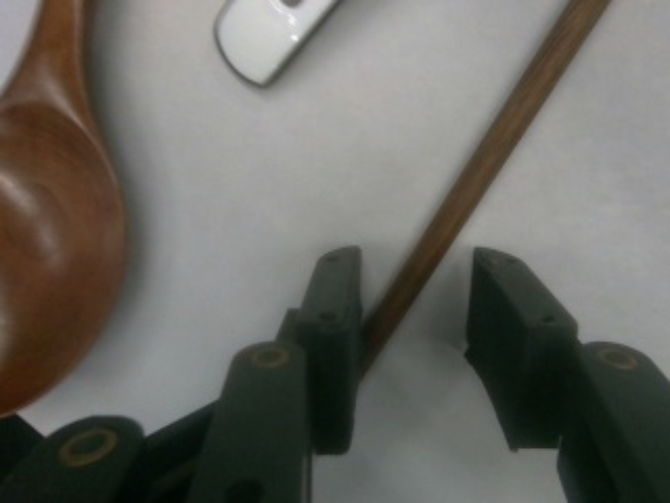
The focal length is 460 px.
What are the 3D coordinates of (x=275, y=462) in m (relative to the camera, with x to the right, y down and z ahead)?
(-0.006, 0.023, 0.050)

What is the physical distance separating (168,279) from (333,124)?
5.4 cm

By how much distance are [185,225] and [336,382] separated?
0.197 feet

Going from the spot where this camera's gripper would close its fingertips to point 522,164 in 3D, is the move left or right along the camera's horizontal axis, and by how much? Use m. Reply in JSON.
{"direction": "right", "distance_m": 0.025}

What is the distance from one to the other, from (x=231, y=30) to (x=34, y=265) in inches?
2.55

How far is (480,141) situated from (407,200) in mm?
22

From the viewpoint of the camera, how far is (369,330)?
11.0cm

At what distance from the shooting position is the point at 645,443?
48mm

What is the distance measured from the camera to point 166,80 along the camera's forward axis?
105 mm

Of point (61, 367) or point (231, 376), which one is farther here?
point (61, 367)

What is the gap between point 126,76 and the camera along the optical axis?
106 mm

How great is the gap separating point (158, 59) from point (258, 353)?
7.4cm

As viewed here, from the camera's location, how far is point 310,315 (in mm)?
71

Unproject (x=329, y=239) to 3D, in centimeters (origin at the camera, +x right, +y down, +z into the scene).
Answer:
(-0.1, -0.3, 10.9)

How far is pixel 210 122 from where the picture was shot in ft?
0.349

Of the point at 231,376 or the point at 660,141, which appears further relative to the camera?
the point at 660,141

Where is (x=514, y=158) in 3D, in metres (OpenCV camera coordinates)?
(0.042, -0.022, 0.103)

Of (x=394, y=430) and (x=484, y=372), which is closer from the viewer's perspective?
(x=484, y=372)

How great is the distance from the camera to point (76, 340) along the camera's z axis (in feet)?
0.331

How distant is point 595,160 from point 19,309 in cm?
13.1

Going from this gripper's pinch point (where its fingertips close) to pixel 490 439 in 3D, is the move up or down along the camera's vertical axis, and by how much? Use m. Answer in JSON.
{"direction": "down", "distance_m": 0.042}

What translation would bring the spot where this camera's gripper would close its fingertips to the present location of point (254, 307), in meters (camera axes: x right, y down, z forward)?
(-0.038, 0.007, 0.002)

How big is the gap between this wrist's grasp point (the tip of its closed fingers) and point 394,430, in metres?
0.040

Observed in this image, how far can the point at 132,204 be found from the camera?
111 millimetres

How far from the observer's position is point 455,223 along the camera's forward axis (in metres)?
0.104
